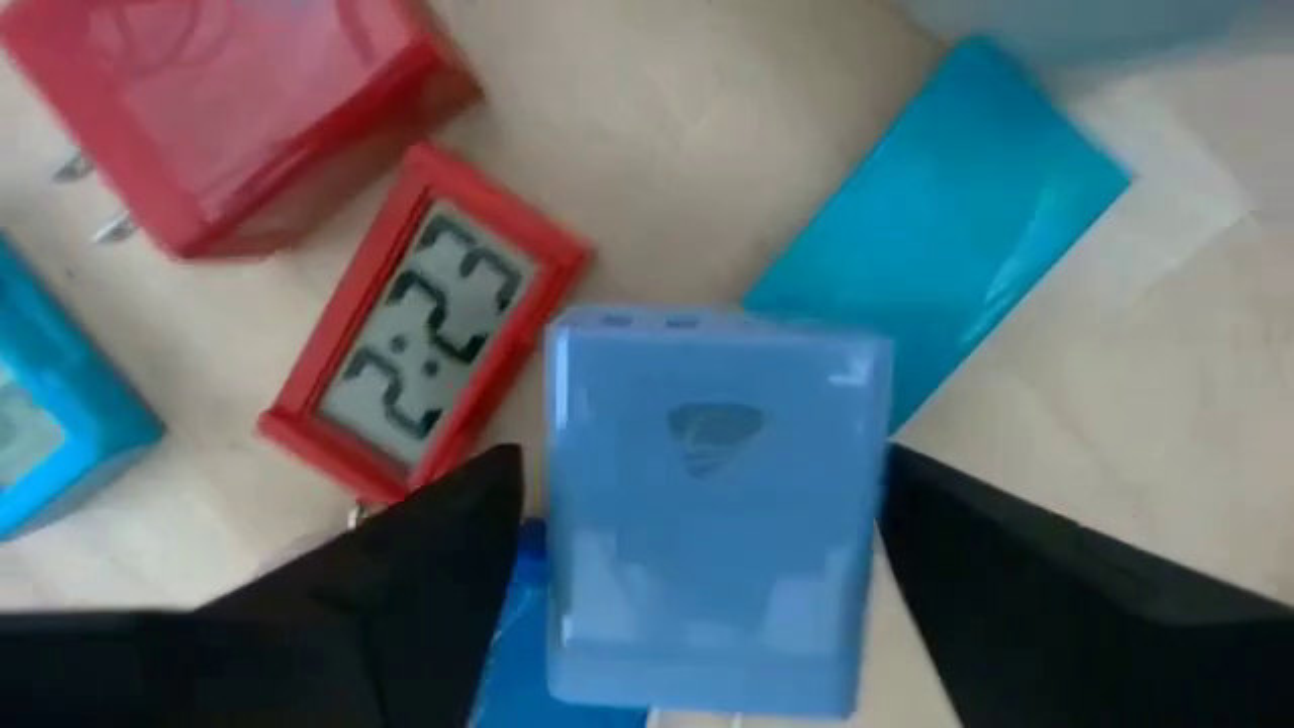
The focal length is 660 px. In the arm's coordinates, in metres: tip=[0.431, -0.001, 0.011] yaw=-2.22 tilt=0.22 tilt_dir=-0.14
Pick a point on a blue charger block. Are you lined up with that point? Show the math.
Blue charger block: pixel (712, 504)
Spot straight below the gripper: (708, 470)
Error right in the picture ≈ 0.001 m
Error up in the picture ≈ 0.003 m
Picture right, in the arm's axes = (cos(yaw), sin(yaw)) = (cos(-2.22), sin(-2.22)) = (-0.605, -0.797)
Picture up, in the arm's axes = (-sin(yaw), cos(yaw)) = (0.797, -0.605)
Move = error right × picture right + error up × picture up = 0.001 × (-0.605, -0.797) + 0.003 × (0.797, -0.605) = (0.002, -0.003) m
New position = tip + move = (0.431, -0.001) + (0.002, -0.003) = (0.433, -0.004) m
Length of the move = √(0.002² + (-0.003)²) = 0.004 m
Lined up (within 0.02 m)? 0.004 < 0.02, so yes
